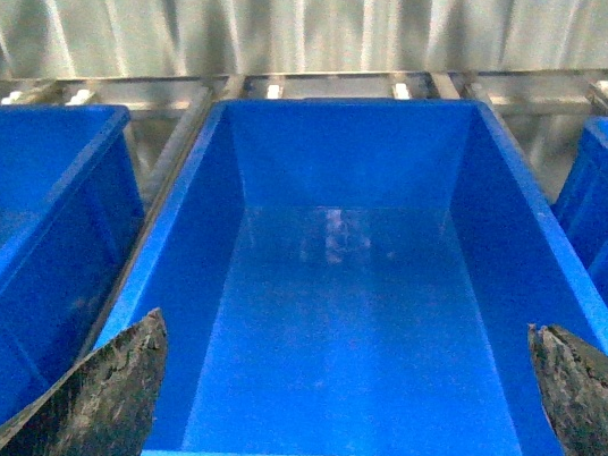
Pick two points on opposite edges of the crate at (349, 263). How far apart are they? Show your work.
True size ≈ 35.9 cm
Edges: (118, 300), (601, 300)
Apparent size = 601 − 118 = 483 px
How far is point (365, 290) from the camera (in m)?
0.583
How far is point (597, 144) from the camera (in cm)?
50.5
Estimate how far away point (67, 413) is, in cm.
7.1
